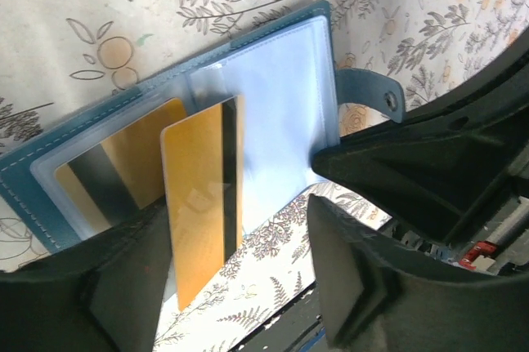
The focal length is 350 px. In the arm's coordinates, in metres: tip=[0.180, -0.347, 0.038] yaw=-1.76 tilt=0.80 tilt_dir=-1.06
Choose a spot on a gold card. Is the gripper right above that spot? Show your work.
Gold card: pixel (110, 178)
Spot straight below the gripper: (226, 193)
Error right in the image ≈ -0.047 m
Error up in the image ≈ 0.019 m
Image right, in the arm's axes = (cos(yaw), sin(yaw)) = (cos(-1.76), sin(-1.76)) = (-0.188, -0.982)
Image up, in the arm's axes = (-sin(yaw), cos(yaw)) = (0.982, -0.188)
Move = error right * image right + error up * image up = -0.047 * (-0.188, -0.982) + 0.019 * (0.982, -0.188) = (0.027, 0.043) m
New position = tip + move = (0.180, -0.347) + (0.027, 0.043) = (0.207, -0.304) m
Length of the move = sqrt(0.027^2 + 0.043^2) = 0.051 m
Lined up (within 0.02 m)? 0.051 >= 0.02, so no
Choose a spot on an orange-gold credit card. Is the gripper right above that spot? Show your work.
Orange-gold credit card: pixel (202, 140)
Spot straight below the gripper: (226, 193)
Error right in the image ≈ -0.014 m
Error up in the image ≈ 0.029 m
Image right, in the arm's axes = (cos(yaw), sin(yaw)) = (cos(-1.76), sin(-1.76)) = (-0.188, -0.982)
Image up, in the arm's axes = (-sin(yaw), cos(yaw)) = (0.982, -0.188)
Move = error right * image right + error up * image up = -0.014 * (-0.188, -0.982) + 0.029 * (0.982, -0.188) = (0.031, 0.008) m
New position = tip + move = (0.180, -0.347) + (0.031, 0.008) = (0.211, -0.339) m
Length of the move = sqrt(0.031^2 + 0.008^2) = 0.032 m
Lined up (within 0.02 m)? 0.032 >= 0.02, so no
